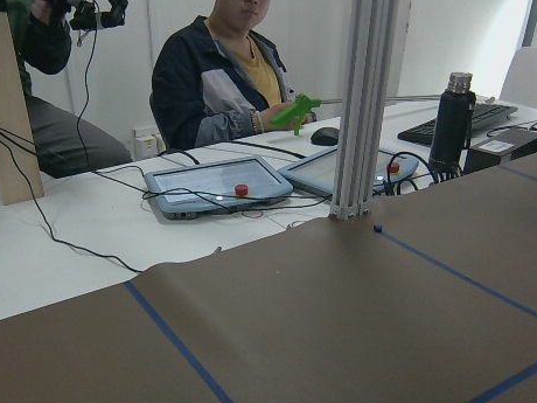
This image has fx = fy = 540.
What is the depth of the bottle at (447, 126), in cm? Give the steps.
Physical size ≈ 7.8 cm
Opposite edges: (435, 124), (469, 130)
Apparent size = √((469 - 435)² + (130 - 124)²) = 35 px
Distance = focal length · physical size / apparent size = 540 · 7.8 / 35 = 120.3 cm
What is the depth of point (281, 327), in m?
0.657
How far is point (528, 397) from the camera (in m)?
0.548
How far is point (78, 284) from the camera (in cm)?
94.4
